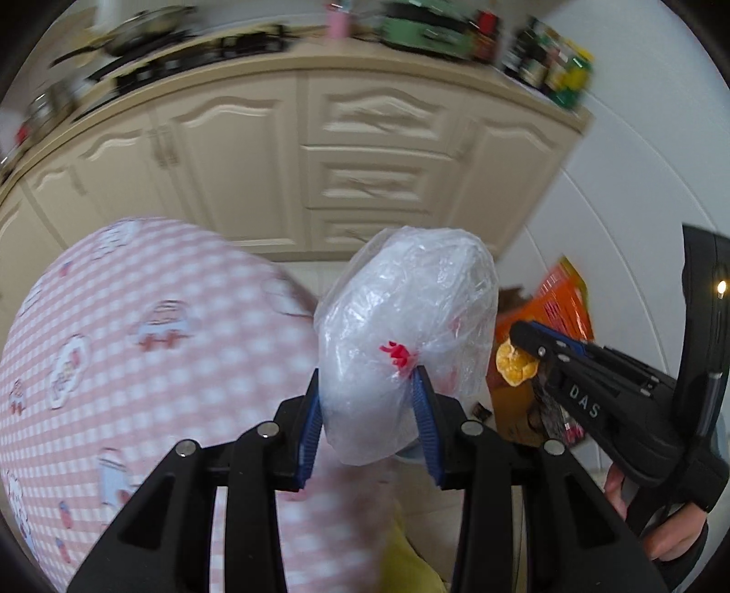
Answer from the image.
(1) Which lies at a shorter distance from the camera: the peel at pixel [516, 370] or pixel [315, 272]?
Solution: The peel at pixel [516, 370].
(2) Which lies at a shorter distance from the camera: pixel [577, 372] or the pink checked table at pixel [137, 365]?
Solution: Pixel [577, 372].
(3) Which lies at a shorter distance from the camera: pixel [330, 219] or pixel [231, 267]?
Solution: Pixel [231, 267].
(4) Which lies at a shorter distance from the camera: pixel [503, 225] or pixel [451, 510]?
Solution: Pixel [451, 510].
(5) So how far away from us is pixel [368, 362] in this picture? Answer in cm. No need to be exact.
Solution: 11 cm.
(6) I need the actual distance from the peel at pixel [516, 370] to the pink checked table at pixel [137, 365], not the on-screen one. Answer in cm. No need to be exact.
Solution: 30 cm.
